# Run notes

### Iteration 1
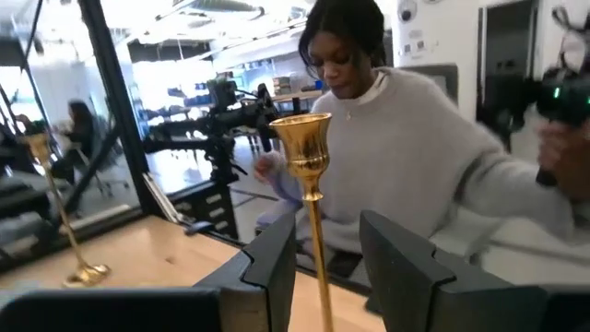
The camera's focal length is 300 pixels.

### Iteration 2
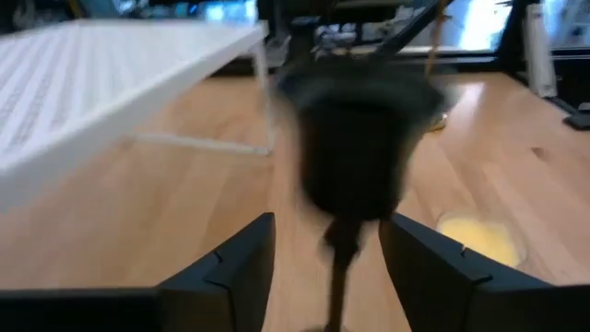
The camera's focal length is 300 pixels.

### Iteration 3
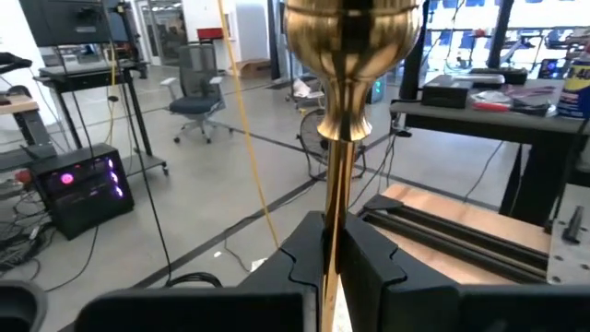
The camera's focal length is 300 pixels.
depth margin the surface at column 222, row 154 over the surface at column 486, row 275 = 265.4 cm
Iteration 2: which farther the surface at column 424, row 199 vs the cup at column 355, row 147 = the surface at column 424, row 199
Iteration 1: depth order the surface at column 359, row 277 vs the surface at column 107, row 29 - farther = the surface at column 107, row 29
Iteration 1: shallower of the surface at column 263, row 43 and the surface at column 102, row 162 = the surface at column 102, row 162
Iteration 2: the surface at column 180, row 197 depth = 28.8 cm
